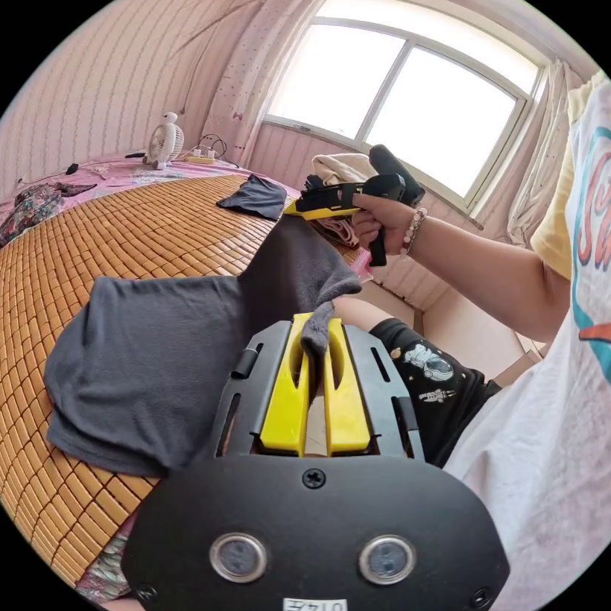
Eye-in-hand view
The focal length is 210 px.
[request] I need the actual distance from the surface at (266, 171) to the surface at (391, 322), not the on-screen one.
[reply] 220.3 cm.
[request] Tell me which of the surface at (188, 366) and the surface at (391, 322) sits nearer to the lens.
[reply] The surface at (188, 366).
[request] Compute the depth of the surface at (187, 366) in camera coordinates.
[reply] 28.3 cm.
